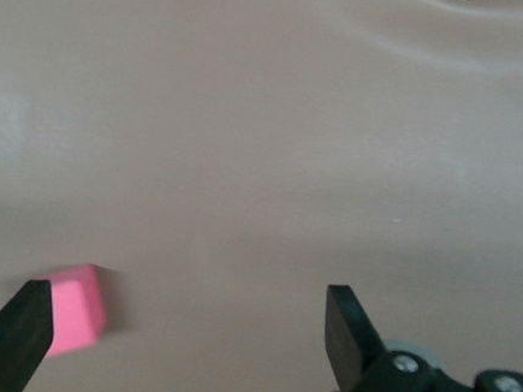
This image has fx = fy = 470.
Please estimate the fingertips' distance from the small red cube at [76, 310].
Roughly 11 inches.
